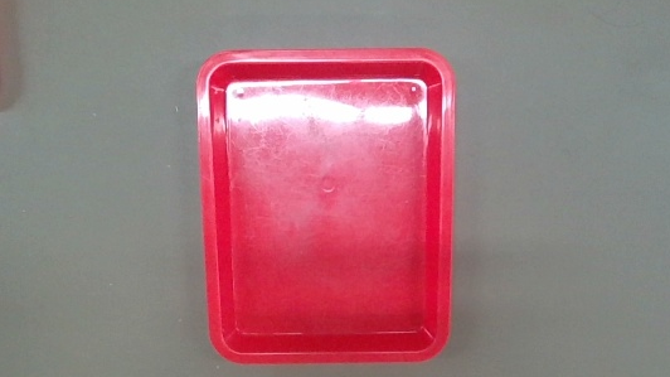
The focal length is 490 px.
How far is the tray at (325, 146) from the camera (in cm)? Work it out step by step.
Physical size: about 33.3 cm
Opposite edges: (325, 51), (325, 362)
Apparent size = 362 - 51 = 311 px
Depth = focal length * physical size / apparent size = 490 * 33.3 / 311 = 52.5 cm
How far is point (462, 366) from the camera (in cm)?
57.4
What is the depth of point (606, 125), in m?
0.53
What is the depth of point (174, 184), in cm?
54.5
